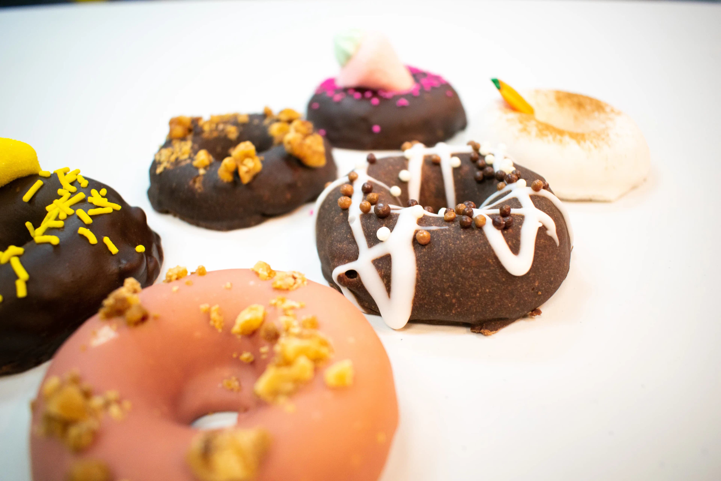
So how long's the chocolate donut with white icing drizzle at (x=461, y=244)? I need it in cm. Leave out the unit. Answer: 8.5
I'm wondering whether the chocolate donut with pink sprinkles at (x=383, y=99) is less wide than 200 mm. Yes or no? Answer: yes
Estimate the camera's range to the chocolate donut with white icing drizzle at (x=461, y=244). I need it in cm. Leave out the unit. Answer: 17.9
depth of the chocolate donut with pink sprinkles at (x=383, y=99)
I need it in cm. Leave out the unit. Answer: 26.9
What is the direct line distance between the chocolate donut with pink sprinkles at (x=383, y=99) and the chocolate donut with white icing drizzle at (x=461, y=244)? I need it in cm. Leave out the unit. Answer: 11.5
